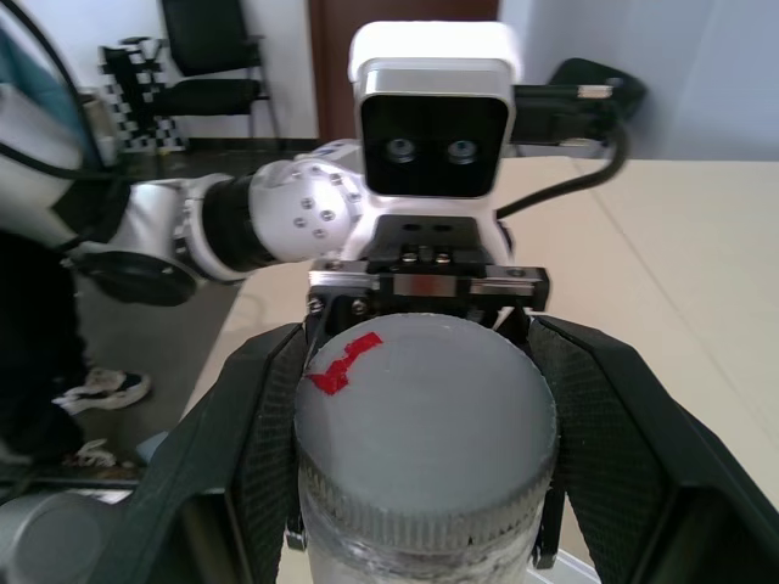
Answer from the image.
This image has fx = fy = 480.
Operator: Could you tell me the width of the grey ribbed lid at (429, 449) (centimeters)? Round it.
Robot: 4 cm
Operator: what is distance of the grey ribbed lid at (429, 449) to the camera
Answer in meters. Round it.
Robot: 0.07 m
